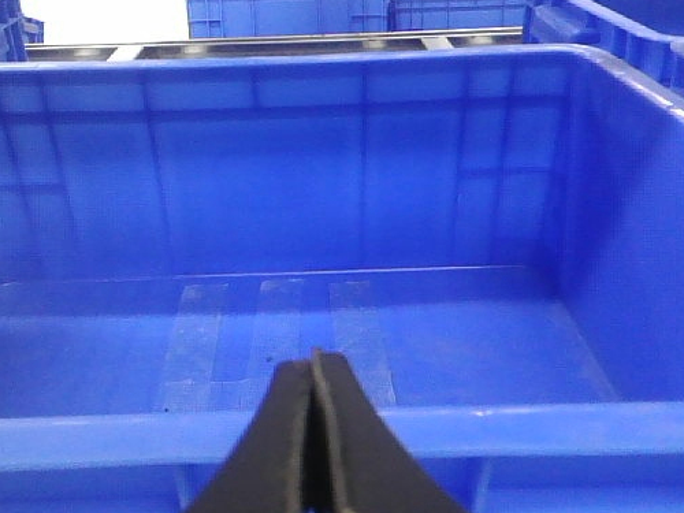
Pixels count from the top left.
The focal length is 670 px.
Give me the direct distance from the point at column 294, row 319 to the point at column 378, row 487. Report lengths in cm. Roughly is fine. 38 cm
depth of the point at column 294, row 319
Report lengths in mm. 450 mm
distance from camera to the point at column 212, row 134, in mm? 430 mm
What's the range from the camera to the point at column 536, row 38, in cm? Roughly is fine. 67 cm
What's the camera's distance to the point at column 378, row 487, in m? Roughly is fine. 0.08 m
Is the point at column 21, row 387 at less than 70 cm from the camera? yes
